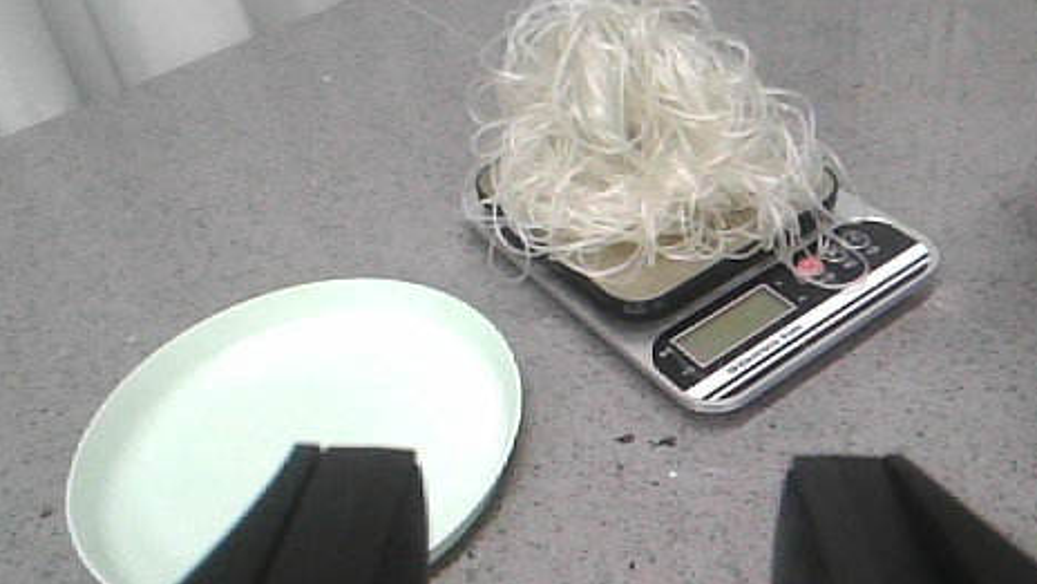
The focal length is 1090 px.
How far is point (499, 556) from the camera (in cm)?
41.5
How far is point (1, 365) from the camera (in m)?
0.533
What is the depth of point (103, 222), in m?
0.622
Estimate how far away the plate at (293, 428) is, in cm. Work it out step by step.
Actual size ≈ 18.5 cm
Edge pixels: (67, 472), (523, 397)
Size in the image = √((523 - 67)² + (472 - 397)²) = 462 px
Distance = focal length · actual size / size in the image = 1090 · 18.5 / 462 = 43.6 cm
